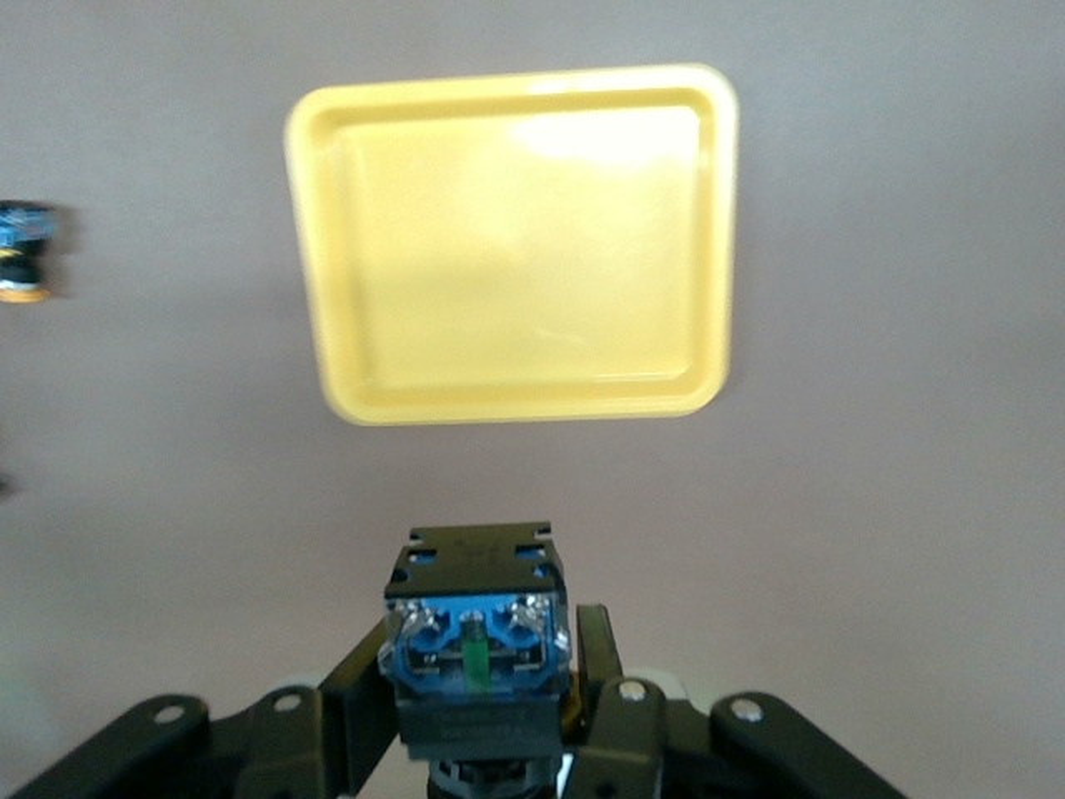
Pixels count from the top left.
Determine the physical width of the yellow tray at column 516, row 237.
~33.3 cm.

